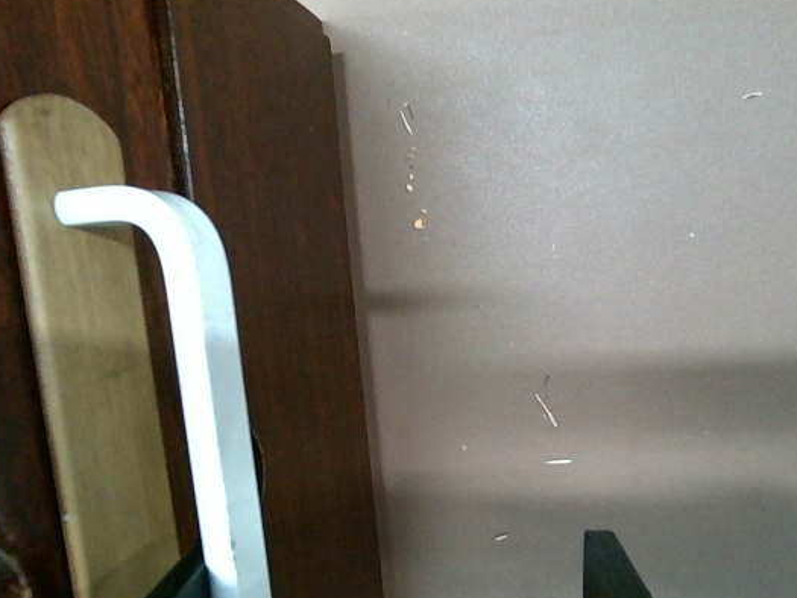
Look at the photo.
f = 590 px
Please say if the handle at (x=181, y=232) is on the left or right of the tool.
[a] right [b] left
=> [b]
